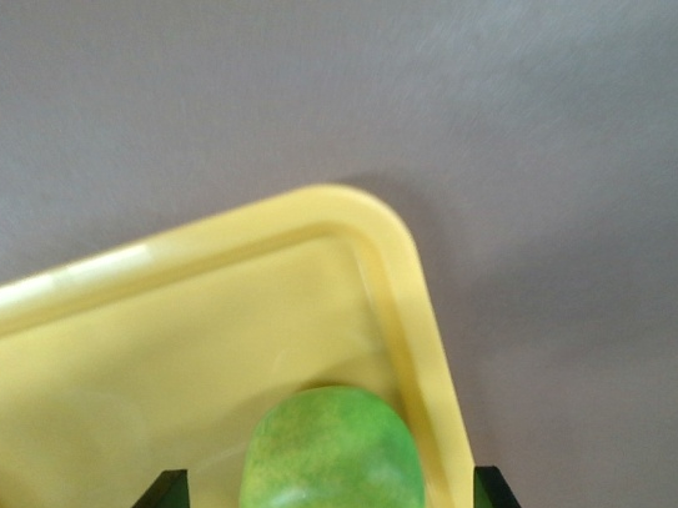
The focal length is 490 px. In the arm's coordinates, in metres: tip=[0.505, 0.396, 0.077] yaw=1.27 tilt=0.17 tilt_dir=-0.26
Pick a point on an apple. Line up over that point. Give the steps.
Apple: at (332, 502)
Spot straight below the gripper: (334, 445)
Gap right in the image: about -0.001 m
Gap up in the image: about -0.018 m
Image right, in the arm's axes = (cos(yaw), sin(yaw)) = (cos(1.27), sin(1.27)) = (0.296, 0.955)
Image up, in the arm's axes = (-sin(yaw), cos(yaw)) = (-0.955, 0.296)
Move = gap right * image right + gap up * image up = -0.001 * (0.296, 0.955) + (-0.018) * (-0.955, 0.296) = (0.017, -0.006) m
Goal = tip + move = (0.505, 0.396) + (0.017, -0.006) = (0.522, 0.390) m
Distance to move = sqrt(0.017^2 + (-0.006)^2) = 0.018 m
Lined up before the move (within 0.02 m)? 0.018 < 0.02, so yes
